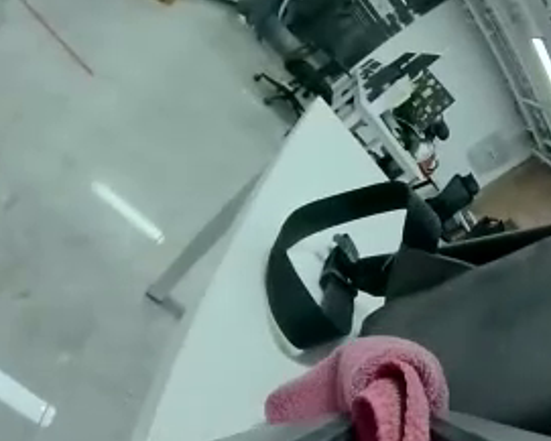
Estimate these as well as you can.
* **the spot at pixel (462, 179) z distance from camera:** 3.44 m
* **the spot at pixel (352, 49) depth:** 4.39 m
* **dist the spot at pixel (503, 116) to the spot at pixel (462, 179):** 1.55 m
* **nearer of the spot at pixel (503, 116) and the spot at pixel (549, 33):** the spot at pixel (549, 33)
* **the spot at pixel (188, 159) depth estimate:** 1.62 m
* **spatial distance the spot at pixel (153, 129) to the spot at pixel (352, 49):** 3.91 m
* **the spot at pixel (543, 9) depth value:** 2.19 m
